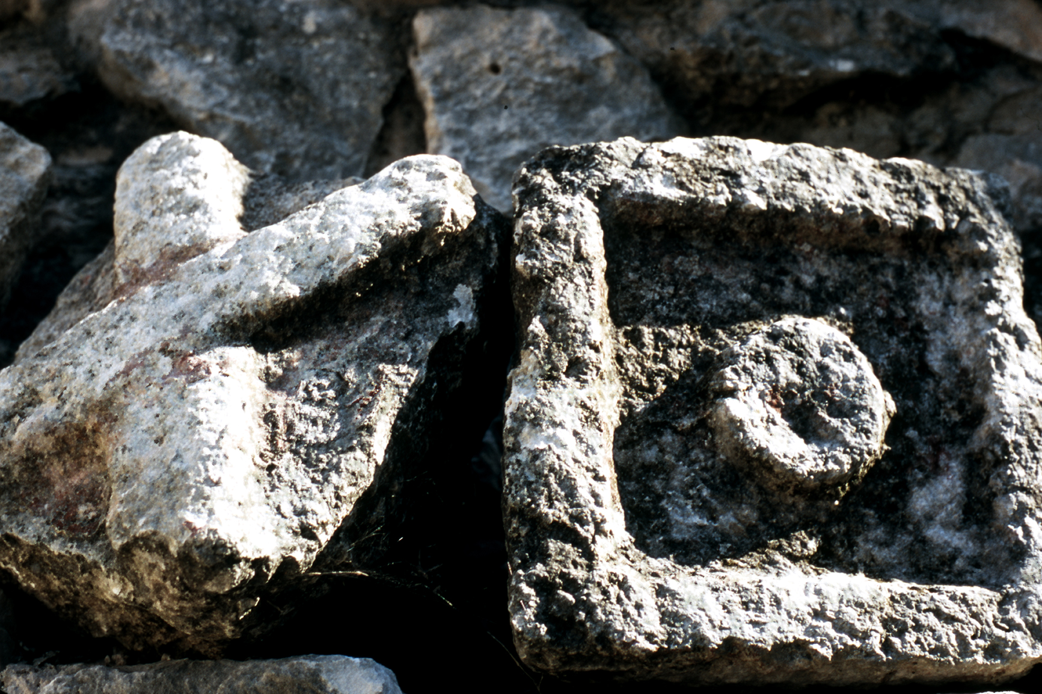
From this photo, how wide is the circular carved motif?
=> 0.125m.
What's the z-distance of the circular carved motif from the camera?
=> 0.964m.
